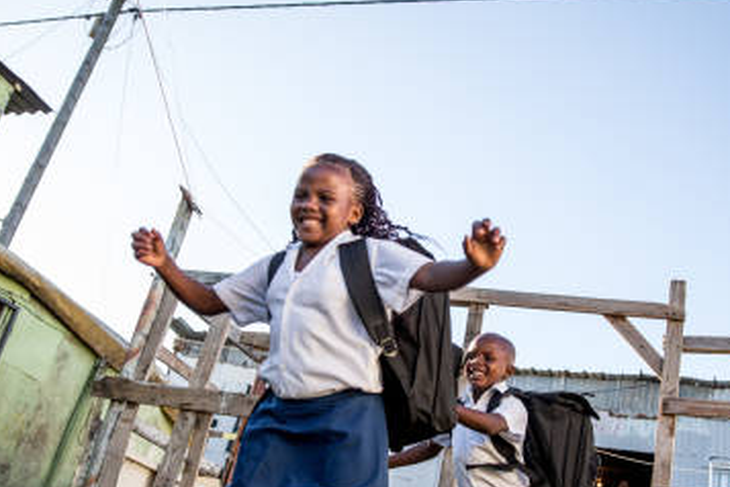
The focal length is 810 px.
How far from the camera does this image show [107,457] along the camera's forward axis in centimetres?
605

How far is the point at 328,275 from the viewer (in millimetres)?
2844

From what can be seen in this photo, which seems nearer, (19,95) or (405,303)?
(405,303)

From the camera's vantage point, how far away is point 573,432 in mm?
4177

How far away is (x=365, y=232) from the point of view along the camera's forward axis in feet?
11.2

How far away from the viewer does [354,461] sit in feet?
8.43

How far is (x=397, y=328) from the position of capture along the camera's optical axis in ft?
9.42

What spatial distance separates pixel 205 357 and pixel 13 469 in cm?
285

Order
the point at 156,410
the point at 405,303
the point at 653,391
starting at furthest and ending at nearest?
1. the point at 653,391
2. the point at 156,410
3. the point at 405,303

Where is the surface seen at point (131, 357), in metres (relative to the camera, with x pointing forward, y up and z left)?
(6.51, -0.91, 1.85)

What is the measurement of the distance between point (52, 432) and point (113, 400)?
2.51 metres

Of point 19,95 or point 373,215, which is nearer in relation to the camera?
point 373,215

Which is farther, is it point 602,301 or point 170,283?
point 602,301

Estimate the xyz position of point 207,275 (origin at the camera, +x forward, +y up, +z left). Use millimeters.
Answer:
(6724, -270, 1286)

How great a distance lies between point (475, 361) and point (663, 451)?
1.78 metres

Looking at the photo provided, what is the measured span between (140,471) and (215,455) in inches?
317

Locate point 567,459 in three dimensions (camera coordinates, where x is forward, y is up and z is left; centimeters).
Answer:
(412, -114, -107)

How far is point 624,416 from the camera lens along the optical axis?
50.7 ft

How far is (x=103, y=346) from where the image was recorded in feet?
28.6

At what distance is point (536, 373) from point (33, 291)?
36.7 ft

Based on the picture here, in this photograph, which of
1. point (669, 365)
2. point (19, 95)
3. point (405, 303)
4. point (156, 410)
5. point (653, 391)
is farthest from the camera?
point (653, 391)

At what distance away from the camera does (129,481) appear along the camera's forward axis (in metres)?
9.75

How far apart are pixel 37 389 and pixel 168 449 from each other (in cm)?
253
